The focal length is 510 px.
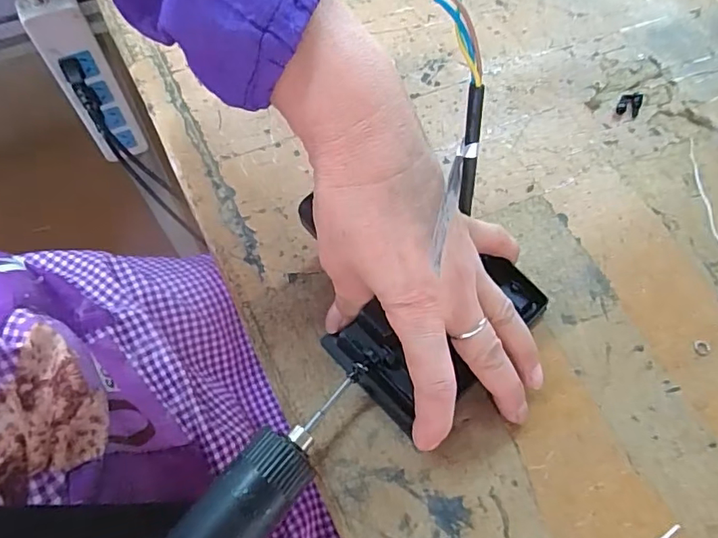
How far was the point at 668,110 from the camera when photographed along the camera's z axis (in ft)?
1.221

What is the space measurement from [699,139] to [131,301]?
0.494 meters

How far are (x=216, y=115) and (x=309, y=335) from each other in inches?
6.63

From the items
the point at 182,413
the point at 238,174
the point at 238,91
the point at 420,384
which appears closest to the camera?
the point at 238,91

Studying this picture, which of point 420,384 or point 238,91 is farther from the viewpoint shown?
point 420,384

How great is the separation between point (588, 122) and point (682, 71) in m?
0.102

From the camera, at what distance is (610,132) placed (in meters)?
0.361

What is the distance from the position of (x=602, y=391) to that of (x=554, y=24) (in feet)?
0.953

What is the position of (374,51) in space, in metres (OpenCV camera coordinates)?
(0.006, -0.088, 0.205)

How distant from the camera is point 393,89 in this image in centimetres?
20.5

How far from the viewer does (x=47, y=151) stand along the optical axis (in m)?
1.449

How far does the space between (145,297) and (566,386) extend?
0.400 metres

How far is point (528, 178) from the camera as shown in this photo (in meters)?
0.341

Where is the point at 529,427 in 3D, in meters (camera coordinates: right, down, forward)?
(0.091, 0.084, 0.269)

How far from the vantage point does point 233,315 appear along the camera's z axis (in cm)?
57.6

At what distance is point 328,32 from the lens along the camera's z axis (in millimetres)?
192

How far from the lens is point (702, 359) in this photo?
0.956 feet

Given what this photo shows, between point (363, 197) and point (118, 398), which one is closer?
point (363, 197)

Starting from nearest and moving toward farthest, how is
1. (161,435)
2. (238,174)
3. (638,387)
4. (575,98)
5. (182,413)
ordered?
(638,387) → (238,174) → (575,98) → (161,435) → (182,413)

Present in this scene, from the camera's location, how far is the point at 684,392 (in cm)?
28.3

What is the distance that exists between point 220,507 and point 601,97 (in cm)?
36.4

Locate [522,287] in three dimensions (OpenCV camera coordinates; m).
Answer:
(0.091, 0.010, 0.282)

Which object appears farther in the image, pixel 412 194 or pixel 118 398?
pixel 118 398
